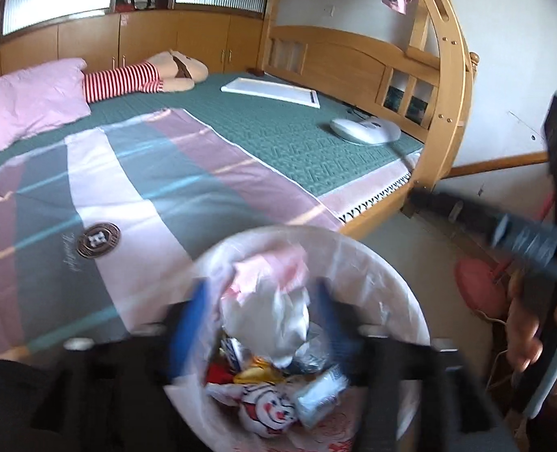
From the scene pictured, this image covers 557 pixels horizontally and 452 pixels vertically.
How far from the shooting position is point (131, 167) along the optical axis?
47.7 cm

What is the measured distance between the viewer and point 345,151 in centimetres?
75.4

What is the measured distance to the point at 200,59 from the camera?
135.4 cm

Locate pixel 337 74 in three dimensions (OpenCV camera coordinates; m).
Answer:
(0.365, -0.896, 1.255)

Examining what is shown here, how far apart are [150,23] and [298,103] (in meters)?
1.053

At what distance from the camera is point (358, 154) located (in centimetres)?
75.5

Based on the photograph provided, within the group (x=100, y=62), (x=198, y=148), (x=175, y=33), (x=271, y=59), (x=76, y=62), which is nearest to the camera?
(x=198, y=148)

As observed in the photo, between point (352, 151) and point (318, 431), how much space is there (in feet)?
2.499

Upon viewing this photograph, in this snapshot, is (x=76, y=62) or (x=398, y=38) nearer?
(x=76, y=62)

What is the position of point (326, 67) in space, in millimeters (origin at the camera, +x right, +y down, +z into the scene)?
(313, -964, 1285)

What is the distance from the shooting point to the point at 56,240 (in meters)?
0.292

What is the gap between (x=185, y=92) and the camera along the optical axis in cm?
100.4

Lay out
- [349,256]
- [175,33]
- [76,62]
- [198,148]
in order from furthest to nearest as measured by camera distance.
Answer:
[175,33]
[76,62]
[198,148]
[349,256]

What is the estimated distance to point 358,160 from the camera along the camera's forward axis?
0.721m

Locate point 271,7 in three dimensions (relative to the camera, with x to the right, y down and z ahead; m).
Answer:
(-0.010, -1.615, 1.322)

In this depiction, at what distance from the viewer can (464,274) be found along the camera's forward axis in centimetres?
95.9

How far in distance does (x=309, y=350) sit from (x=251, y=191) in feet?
1.075

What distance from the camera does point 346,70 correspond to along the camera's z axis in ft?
3.956

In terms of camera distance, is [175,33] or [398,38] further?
[175,33]

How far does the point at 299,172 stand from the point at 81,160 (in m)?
0.558

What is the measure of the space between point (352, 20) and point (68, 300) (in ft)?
5.714

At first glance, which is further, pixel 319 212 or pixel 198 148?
pixel 198 148

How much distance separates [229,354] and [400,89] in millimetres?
1387
